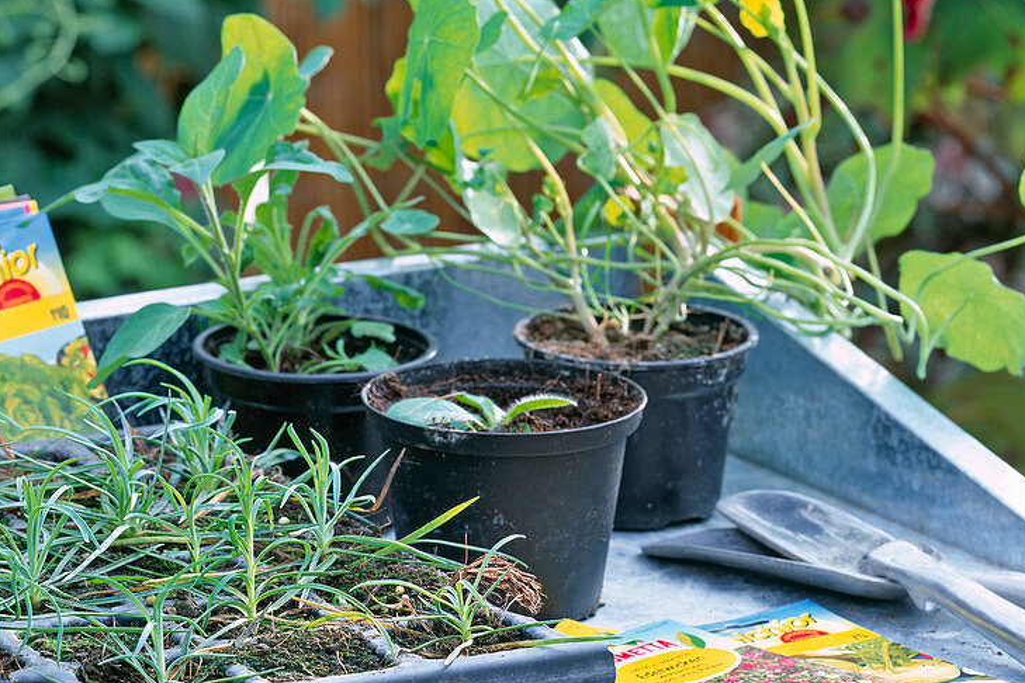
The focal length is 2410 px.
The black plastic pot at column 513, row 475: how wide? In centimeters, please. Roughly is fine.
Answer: About 12 cm.
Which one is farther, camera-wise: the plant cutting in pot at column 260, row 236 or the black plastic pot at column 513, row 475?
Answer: The plant cutting in pot.
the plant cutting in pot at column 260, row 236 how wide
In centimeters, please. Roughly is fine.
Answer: About 16 cm.
